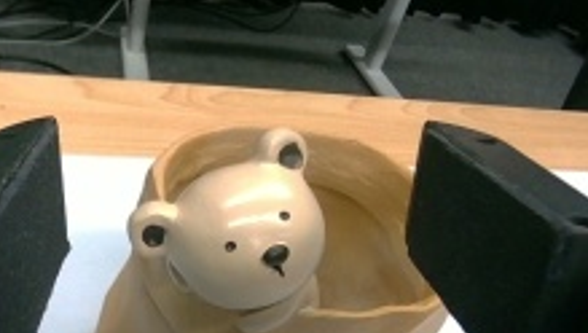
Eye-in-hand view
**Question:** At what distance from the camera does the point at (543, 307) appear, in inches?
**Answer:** around 3.3 in

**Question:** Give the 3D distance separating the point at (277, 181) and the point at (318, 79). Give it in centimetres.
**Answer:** around 169.0 cm

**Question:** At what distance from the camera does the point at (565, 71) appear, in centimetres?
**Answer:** around 232.0 cm

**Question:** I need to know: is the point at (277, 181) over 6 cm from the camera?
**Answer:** yes

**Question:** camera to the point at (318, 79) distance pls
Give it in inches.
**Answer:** around 69.3 in

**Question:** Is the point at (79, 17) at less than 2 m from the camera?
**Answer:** yes

